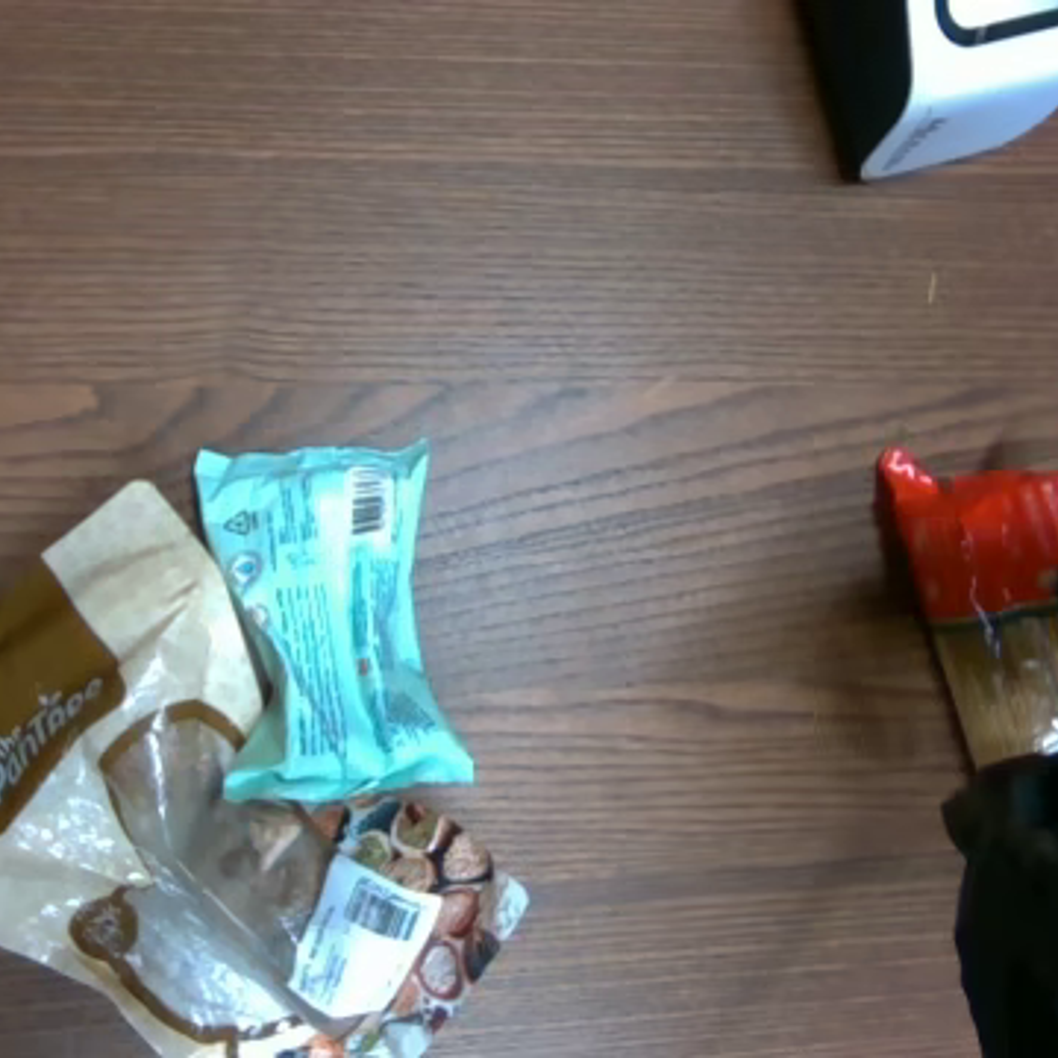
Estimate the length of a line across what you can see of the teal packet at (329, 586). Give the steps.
Actual span ≈ 12.3 cm
Edge pixels: (316, 451), (351, 793)
Apparent span = √((351 - 316)² + (793 - 451)²) = 344 px
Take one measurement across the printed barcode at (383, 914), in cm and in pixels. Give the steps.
Actual span ≈ 2.3 cm
Edge pixels: (349, 897), (412, 929)
Apparent span = √((412 - 349)² + (929 - 897)²) = 71 px
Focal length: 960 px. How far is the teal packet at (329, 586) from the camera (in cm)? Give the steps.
Distance = focal length · actual span / apparent span = 960 · 12.3 / 344 = 34.3 cm
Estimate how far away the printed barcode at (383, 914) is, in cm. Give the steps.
Distance = focal length · actual span / apparent span = 960 · 2.3 / 71 = 31.1 cm
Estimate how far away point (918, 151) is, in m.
0.39
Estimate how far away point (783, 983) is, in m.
0.38
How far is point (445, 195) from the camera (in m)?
0.38
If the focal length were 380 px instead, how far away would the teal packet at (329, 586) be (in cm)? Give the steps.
Distance = focal length · actual span / apparent span = 380 · 12.3 / 344 = 13.6 cm
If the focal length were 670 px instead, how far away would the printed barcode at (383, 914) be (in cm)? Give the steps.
Distance = focal length · actual span / apparent span = 670 · 2.3 / 71 = 21.7 cm
